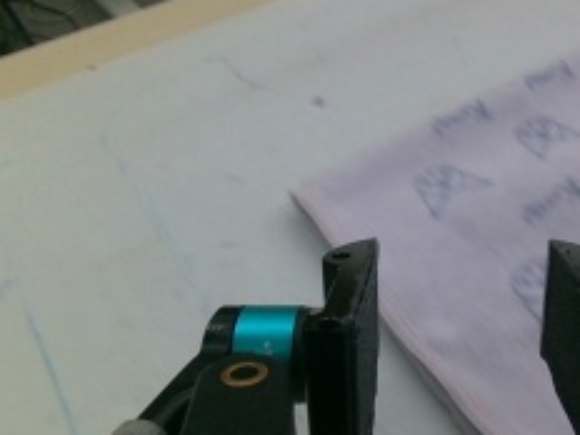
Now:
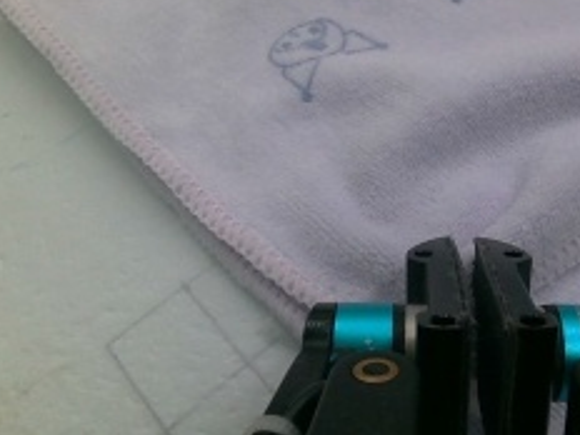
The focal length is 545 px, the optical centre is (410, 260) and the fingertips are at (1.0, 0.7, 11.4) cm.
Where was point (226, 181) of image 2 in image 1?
[487, 389]
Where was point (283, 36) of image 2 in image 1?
[522, 271]
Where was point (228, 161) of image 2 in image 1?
[488, 372]
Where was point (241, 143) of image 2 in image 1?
[497, 361]
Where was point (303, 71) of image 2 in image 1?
[539, 304]
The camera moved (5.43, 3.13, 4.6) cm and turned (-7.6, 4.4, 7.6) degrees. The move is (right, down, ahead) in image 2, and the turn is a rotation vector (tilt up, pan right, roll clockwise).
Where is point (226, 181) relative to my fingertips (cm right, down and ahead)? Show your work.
In image 1: (487, 389)
Lens distortion: small
Corrected for the turn = (487, 389) rotated by (7.6, -4.4, -7.6) degrees = (455, 306)
Disparity in x = 455 - 226 = 229 px
Pixels from centre = 455 - 410 = 45 px
Depth = (focal length × move right - pixels from centre × move ahead) / disparity = (545 × 5.43 - 45 × 4.6) / 229 = (2959.35 - 207) / 229 = 2752.35 / 229 = 12.0 cm
Right of the camera = (x - centre x) × depth / focal length = (226 - 410) × 12.0 / 545 = -4.1 cm
Down from the camera = (y - centre y) × depth / focal length = (181 - 260) × 12.0 / 545 = -1.7 cm
Offset = (right, down, depth) - fingertips = (-4.1, -1.7, 12.0) - (1.0, 0.7, 11.4) = (-5.1, -2.4, 0.6) cm
Between the fingers? no
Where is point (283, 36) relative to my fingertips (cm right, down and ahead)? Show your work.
In image 1: (522, 271)
Lens distortion: small
Corrected for the turn = (522, 271) rotated by (7.6, -4.4, -7.6) degrees = (475, 187)
Disparity in x = 475 - 283 = 192 px
Pixels from centre = 475 - 410 = 65 px
Depth = (focal length × move right - pixels from centre × move ahead) / disparity = (545 × 5.43 - 65 × 4.6) / 192 = (2959.35 - 299) / 192 = 2660.35 / 192 = 13.9 cm
Right of the camera = (x - centre x) × depth / focal length = (283 - 410) × 13.9 / 545 = -3.2 cm
Down from the camera = (y - centre y) × depth / focal length = (36 - 260) × 13.9 / 545 = -5.7 cm
Offset = (right, down, depth) - fingertips = (-3.2, -5.7, 13.9) - (1.0, 0.7, 11.4) = (-4.2, -6.4, 2.5) cm
Between the fingers? no
